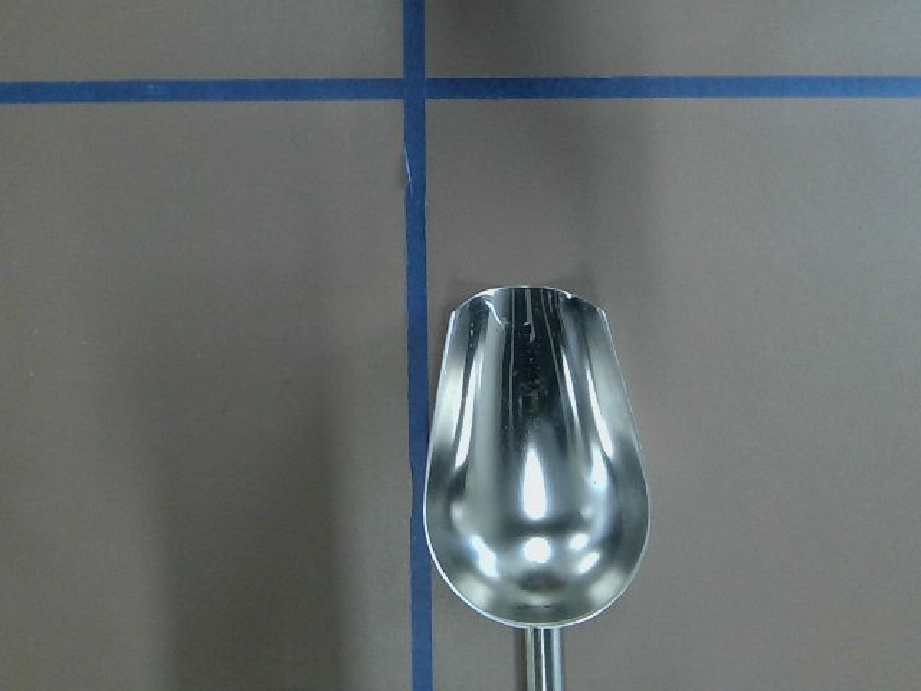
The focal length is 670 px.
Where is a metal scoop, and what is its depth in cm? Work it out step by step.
Pixel: (536, 485)
Opposite edges: (425, 488), (645, 488)
Size in pixels = 645 − 425 = 220 px
Real size ≈ 10.2 cm
Depth = focal length × real size / size in pixels = 670 × 10.2 / 220 = 31.1 cm
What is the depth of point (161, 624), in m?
0.323
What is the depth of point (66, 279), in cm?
31.4
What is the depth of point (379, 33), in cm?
31.2
